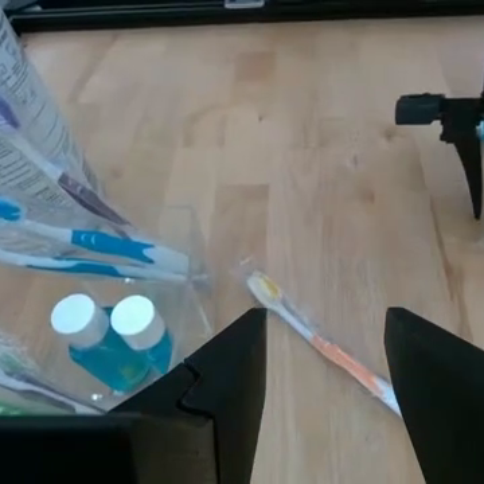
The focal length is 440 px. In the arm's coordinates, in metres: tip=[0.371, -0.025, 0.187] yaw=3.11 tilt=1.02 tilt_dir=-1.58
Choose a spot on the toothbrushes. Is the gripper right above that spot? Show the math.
Toothbrushes: pixel (105, 244)
Spot straight below the gripper: (313, 472)
Gap right in the picture ≈ -0.112 m
Gap up in the picture ≈ 0.098 m
Picture right, in the arm's axes = (cos(yaw), sin(yaw)) = (cos(3.11), sin(3.11)) = (-1.000, 0.032)
Picture up, in the arm's axes = (-sin(yaw), cos(yaw)) = (-0.032, -1.000)
Move = gap right × picture right + gap up × picture up = -0.112 × (-1.000, 0.032) + 0.098 × (-0.032, -1.000) = (0.109, -0.102) m
New position = tip + move = (0.371, -0.025) + (0.109, -0.102) = (0.480, -0.127) m
Distance to move = √(0.109² + (-0.102)²) = 0.149 m
Lined up (within 0.02 m)? 0.149 ≥ 0.02, so no
